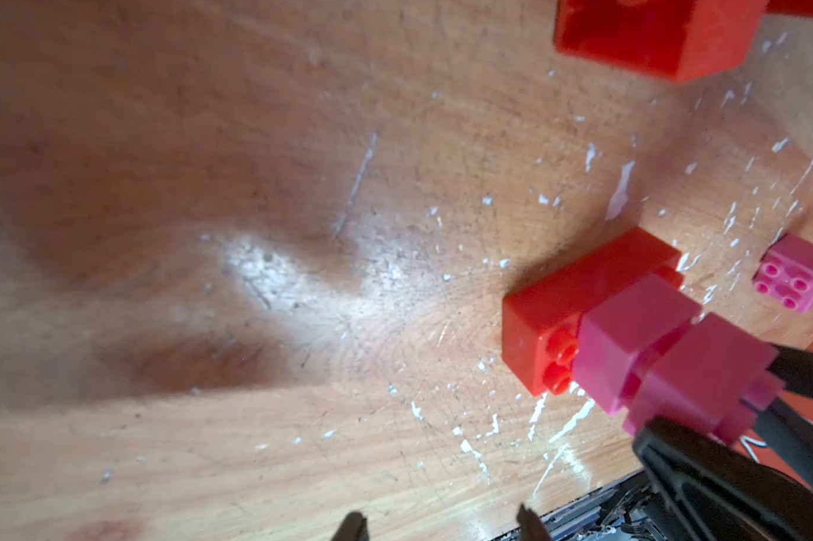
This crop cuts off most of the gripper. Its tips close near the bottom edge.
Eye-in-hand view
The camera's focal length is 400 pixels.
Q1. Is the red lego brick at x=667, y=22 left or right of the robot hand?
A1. From what I can see, right.

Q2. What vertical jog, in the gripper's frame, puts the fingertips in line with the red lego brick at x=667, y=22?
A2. It's 9.8 cm up in the gripper's frame.

